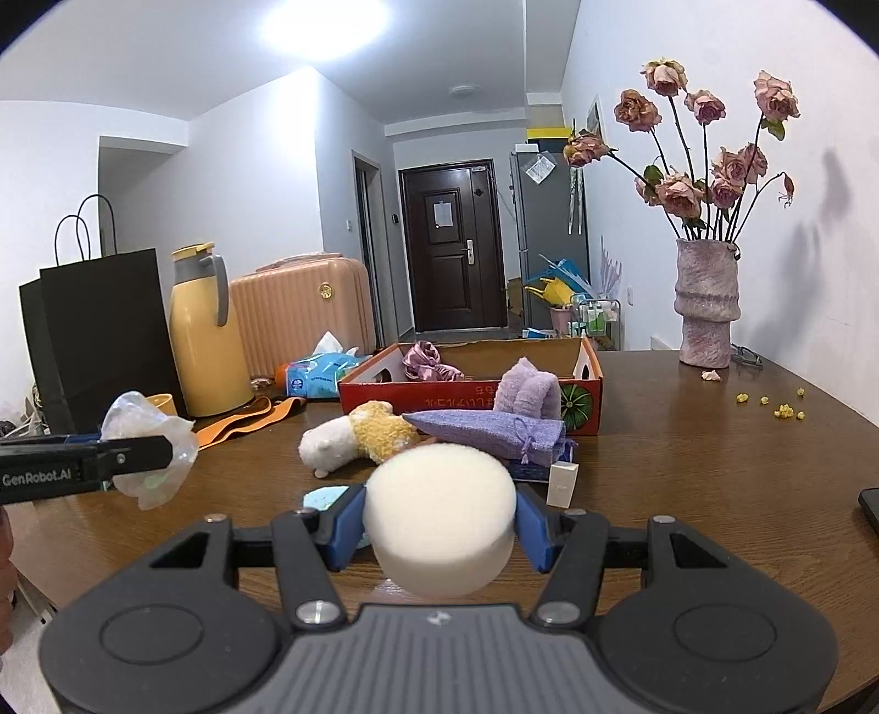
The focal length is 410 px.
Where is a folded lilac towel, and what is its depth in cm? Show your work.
Pixel: (528, 393)
Edges: (498, 382), (560, 393)
Apparent span = √((560 - 498)² + (393 - 382)²) = 63 px
Physical span ≈ 6.5 cm
Depth = focal length × physical span / apparent span = 410 × 6.5 / 63 = 42.3 cm
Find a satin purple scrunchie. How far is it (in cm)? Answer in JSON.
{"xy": [426, 360], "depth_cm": 67.2}
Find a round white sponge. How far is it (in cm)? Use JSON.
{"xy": [440, 522], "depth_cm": 11.7}
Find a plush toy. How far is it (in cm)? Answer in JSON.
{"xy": [357, 437], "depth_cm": 44.2}
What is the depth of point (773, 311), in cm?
65.2
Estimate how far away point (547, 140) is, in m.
2.782
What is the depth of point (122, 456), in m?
0.151
